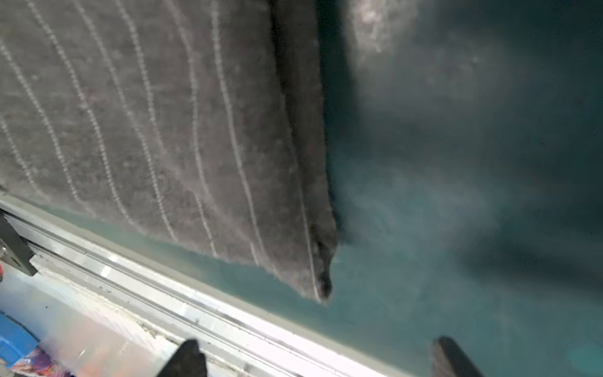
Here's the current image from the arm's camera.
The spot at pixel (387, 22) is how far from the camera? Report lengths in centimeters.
7.1 centimeters.
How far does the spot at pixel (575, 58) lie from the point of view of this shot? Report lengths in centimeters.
6.2 centimeters.
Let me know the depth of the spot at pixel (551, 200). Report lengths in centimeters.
8.2 centimeters.
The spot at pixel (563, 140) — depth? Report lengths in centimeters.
7.2 centimeters.
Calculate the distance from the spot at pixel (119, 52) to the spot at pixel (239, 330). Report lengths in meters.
0.168 meters.
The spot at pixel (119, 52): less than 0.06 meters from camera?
No.
